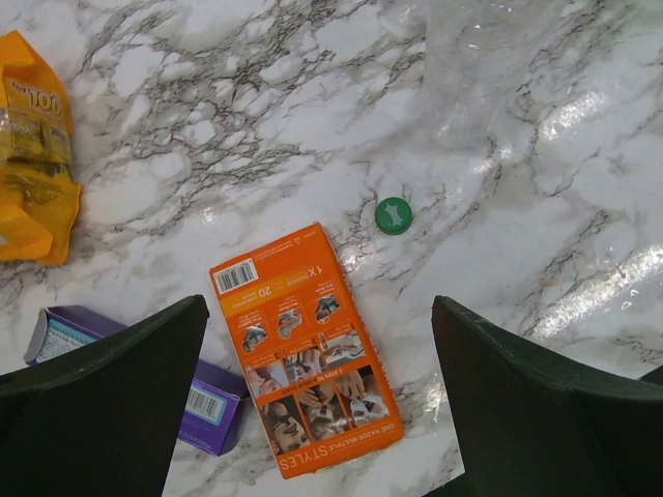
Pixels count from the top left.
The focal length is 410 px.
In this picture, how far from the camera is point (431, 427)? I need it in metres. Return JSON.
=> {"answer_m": 0.317}
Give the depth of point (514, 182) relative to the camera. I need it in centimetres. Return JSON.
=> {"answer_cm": 32.2}
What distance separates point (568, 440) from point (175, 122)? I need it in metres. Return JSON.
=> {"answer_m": 0.392}
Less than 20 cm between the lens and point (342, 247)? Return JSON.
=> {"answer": false}
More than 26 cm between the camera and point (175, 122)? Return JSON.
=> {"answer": true}
